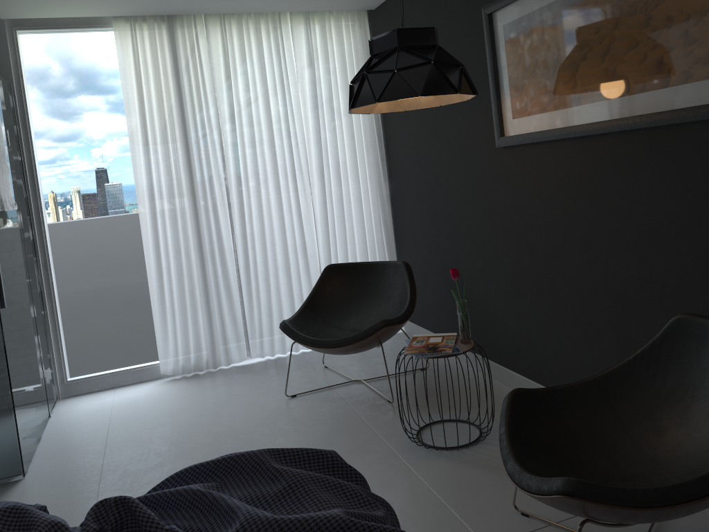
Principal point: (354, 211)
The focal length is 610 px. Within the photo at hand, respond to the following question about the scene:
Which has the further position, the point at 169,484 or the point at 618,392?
the point at 618,392

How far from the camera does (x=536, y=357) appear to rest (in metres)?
3.15

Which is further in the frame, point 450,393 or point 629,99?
point 450,393

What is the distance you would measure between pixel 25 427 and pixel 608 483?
109 inches

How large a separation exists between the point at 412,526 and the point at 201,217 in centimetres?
272

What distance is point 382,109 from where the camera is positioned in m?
3.05

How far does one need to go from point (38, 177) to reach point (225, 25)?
5.33ft

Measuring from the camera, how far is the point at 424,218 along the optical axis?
423cm

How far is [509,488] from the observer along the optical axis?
7.84 feet

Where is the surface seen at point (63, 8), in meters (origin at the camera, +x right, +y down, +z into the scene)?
(-1.78, -1.24, 3.74)

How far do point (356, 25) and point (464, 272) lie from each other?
6.78 ft

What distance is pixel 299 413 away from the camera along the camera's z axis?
3389mm

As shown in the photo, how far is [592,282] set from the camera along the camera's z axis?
2.67 metres

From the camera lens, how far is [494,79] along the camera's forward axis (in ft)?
10.3

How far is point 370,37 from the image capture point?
4.72 metres

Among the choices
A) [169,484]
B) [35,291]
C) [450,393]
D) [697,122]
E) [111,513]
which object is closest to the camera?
[111,513]

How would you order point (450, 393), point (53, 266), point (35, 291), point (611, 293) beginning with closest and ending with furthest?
point (611, 293) → point (450, 393) → point (35, 291) → point (53, 266)

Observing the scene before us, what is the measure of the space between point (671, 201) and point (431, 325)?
93.4 inches

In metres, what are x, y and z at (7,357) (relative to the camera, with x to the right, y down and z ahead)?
(-1.67, 0.70, 2.95)

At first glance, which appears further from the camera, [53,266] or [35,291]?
[53,266]

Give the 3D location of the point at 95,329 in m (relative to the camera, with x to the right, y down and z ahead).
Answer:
(-1.78, 0.81, 4.22)

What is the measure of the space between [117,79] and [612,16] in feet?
10.6

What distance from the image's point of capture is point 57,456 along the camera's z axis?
3.18 m
